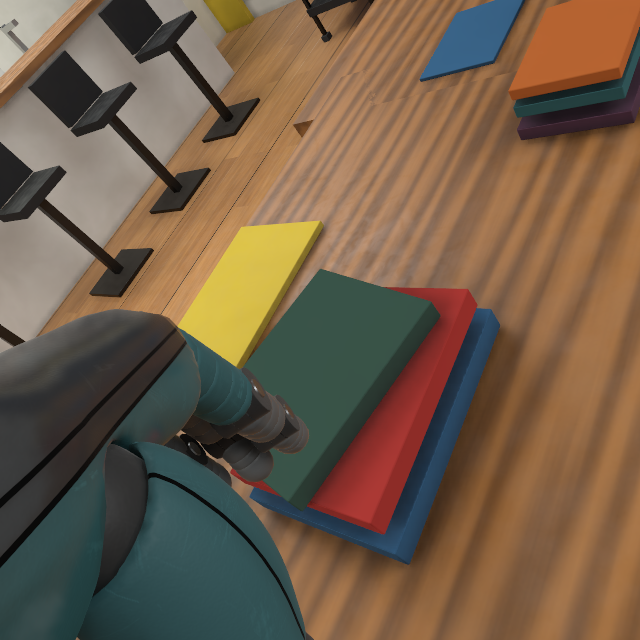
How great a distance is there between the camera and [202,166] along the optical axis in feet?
12.45

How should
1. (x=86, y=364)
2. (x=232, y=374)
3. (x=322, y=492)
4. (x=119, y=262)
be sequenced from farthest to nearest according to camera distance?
(x=119, y=262), (x=322, y=492), (x=232, y=374), (x=86, y=364)

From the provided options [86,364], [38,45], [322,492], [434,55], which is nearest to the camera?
[86,364]

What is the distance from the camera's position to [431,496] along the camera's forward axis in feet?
2.06

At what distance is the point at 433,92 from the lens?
45.04 inches

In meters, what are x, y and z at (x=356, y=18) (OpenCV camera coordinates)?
(0.238, -1.964, 3.885)

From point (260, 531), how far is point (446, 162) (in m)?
0.96

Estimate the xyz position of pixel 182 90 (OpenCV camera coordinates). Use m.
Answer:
(-0.982, -1.639, 4.260)

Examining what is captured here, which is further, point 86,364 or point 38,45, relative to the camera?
point 38,45

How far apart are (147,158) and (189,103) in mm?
1002

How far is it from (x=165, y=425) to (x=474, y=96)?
107.7cm

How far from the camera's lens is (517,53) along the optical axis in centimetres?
106.6

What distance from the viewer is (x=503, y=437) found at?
0.63 m

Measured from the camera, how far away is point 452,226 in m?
0.88

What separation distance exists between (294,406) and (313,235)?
456mm

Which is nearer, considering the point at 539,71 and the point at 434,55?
the point at 539,71

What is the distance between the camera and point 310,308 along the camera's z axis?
75.8 centimetres

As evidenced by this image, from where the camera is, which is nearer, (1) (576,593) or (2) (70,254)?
(1) (576,593)

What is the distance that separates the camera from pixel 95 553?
0.07 metres

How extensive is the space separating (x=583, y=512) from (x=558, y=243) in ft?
1.14

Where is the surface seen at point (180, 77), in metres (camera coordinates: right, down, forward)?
(-0.992, -1.724, 4.242)

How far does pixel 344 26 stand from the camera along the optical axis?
391.6 cm

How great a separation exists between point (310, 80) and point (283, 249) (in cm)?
293.7
